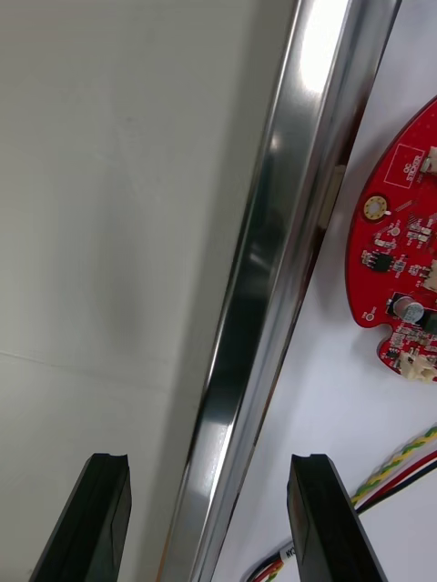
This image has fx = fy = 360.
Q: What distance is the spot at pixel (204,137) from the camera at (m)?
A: 0.106 m
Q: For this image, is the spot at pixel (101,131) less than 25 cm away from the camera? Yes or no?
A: Yes
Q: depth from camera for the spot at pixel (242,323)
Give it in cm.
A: 9.3 cm
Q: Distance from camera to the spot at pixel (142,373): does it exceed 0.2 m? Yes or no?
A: No
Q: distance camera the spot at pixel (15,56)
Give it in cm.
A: 10.1 cm
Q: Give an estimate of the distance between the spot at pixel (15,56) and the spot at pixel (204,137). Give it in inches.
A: 2.3 in
